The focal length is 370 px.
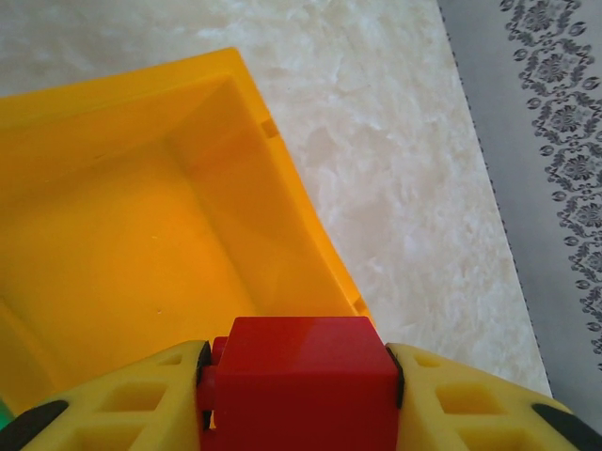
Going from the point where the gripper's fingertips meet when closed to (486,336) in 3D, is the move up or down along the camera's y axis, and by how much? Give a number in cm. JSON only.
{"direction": "down", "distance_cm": 8.1}

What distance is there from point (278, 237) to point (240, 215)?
2.6cm

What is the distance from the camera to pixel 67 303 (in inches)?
6.46

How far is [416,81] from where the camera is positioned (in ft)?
1.212

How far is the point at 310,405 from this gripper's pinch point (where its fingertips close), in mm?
21

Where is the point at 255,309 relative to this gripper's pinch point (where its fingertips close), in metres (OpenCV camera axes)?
(-0.024, 0.014, 0.128)

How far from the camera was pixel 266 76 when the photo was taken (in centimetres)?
25.3

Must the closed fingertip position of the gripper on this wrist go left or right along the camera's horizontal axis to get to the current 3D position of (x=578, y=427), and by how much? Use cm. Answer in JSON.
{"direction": "right", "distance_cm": 4.3}

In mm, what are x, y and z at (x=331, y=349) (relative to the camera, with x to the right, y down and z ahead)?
(8, 27, 81)

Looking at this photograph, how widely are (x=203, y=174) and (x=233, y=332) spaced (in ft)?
0.395

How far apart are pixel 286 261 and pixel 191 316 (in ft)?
0.208

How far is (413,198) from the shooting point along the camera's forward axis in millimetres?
341

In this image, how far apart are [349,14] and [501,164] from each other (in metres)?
0.302

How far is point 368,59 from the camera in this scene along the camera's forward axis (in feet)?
1.067

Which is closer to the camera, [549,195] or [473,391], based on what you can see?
[473,391]

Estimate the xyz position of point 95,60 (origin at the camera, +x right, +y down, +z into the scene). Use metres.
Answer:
(-0.102, -0.086, 0.187)

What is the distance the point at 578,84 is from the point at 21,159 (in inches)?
20.14

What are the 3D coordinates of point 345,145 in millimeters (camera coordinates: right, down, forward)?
(40, -66, 293)

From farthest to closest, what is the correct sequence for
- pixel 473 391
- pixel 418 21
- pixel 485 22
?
pixel 485 22
pixel 418 21
pixel 473 391

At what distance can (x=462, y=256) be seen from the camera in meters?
0.381

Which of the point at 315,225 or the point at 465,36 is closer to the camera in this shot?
the point at 315,225

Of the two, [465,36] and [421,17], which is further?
[465,36]

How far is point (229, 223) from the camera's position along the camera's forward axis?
0.196 meters

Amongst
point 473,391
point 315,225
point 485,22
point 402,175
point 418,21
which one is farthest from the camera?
point 485,22

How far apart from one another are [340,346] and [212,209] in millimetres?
136

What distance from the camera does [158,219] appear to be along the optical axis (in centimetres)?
19.3

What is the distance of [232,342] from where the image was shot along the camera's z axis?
0.272 ft
